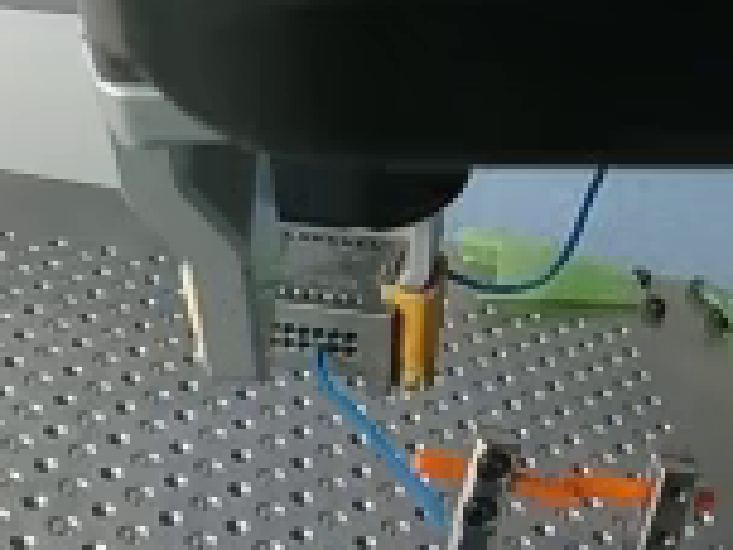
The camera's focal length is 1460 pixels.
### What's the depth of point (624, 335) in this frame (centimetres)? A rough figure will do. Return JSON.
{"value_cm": 62}

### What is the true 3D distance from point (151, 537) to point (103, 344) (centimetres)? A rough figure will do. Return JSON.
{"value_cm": 12}

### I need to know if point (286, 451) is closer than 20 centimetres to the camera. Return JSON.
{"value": false}

